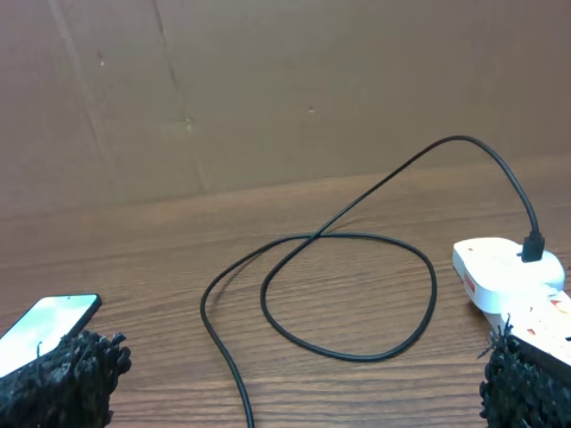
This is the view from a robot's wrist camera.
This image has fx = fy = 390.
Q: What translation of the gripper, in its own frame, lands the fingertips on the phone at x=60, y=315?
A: 25.8 cm left, 19.3 cm down, 24.5 cm forward
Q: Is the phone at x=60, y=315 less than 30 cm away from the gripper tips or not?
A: No
